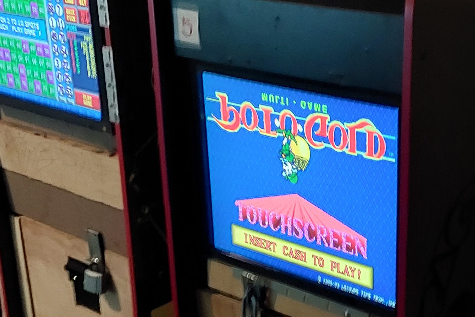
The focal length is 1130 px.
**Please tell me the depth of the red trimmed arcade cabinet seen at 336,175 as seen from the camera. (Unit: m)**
1.7

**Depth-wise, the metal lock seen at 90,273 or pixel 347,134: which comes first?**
pixel 347,134

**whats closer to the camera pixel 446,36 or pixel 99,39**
pixel 446,36

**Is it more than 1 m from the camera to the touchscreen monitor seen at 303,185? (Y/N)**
Y

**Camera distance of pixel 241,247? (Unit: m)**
1.9

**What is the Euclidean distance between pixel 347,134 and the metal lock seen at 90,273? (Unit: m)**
0.7

